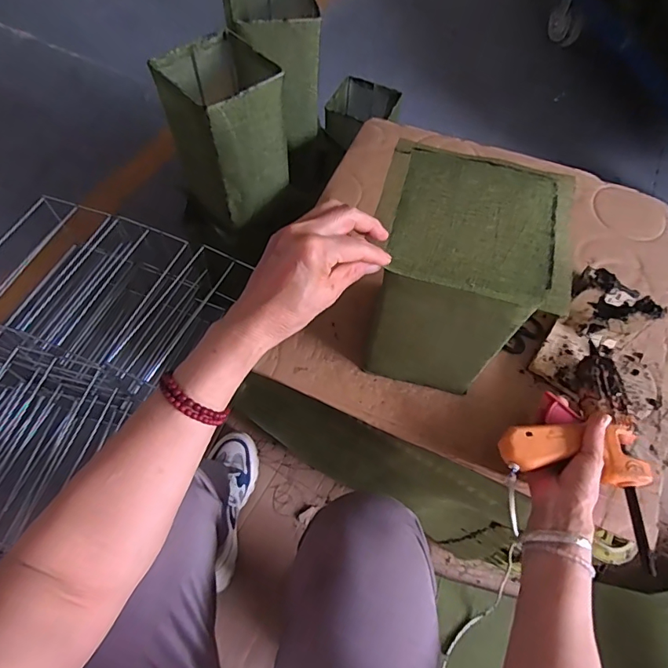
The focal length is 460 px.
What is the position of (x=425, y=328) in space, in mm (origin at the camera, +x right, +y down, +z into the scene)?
(95, -6, 474)

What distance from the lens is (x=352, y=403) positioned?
58.4 centimetres

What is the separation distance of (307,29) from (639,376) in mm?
724

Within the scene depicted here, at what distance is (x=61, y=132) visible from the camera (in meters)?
1.261

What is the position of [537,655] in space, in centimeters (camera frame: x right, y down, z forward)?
(17.1, 26.9, 38.6)

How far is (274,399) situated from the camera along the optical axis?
2.301ft

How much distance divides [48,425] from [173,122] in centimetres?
56.2

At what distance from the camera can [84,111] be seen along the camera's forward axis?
131.5 cm

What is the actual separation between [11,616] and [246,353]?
20.0 cm

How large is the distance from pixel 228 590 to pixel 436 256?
2.268 feet

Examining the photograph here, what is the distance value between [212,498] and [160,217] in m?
1.038

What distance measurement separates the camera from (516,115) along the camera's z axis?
56.10 inches

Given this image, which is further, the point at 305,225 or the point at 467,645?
the point at 467,645

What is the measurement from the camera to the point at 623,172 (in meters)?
1.351

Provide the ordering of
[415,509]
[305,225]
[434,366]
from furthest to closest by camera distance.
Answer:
[415,509] > [434,366] > [305,225]

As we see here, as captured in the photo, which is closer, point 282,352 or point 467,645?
point 282,352

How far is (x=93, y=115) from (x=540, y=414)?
4.679ft

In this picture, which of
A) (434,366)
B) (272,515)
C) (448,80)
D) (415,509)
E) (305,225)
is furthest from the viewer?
(448,80)

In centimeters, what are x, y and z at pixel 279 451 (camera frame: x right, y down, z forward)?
(-10.5, 22.7, 88.8)

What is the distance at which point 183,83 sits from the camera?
2.330 feet

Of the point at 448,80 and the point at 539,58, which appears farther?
the point at 539,58

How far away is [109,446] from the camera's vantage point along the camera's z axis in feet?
1.090

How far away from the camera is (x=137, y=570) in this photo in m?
0.328
